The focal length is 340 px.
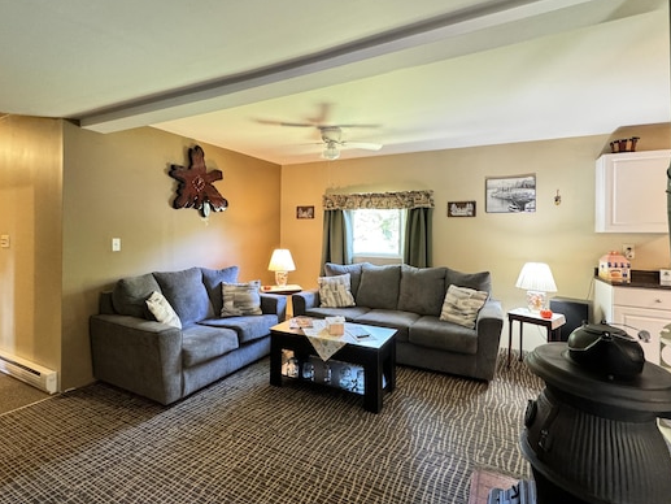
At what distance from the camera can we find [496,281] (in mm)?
4217

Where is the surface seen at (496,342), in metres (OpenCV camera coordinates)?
(1.45, 0.80, 3.13)

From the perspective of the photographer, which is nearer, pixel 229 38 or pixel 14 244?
pixel 229 38

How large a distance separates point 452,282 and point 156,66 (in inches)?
134

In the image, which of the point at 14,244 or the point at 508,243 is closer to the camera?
the point at 14,244

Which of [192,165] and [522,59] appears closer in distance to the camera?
[522,59]

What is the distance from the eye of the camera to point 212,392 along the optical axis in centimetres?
292

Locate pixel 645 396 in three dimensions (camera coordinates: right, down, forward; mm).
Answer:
(901, 416, 1023)

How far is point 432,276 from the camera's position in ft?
13.1

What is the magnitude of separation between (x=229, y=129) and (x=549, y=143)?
363cm

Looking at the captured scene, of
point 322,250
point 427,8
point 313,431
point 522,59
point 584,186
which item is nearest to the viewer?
point 427,8

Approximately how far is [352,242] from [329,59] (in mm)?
3461

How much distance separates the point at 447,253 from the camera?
4477 millimetres

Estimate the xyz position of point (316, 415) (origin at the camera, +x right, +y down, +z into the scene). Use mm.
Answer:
(-150, 1217, 2627)

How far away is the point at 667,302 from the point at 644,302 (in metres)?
0.16

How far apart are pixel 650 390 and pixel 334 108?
2.68m

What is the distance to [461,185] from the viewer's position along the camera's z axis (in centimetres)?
432

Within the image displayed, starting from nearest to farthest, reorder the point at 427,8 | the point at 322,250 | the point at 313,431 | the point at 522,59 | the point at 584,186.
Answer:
the point at 427,8 → the point at 522,59 → the point at 313,431 → the point at 584,186 → the point at 322,250

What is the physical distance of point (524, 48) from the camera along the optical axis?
6.22 ft

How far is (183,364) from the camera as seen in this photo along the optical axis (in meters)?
2.74

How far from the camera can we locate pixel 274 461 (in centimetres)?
210

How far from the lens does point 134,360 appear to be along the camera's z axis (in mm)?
2748

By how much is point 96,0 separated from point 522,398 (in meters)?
3.79
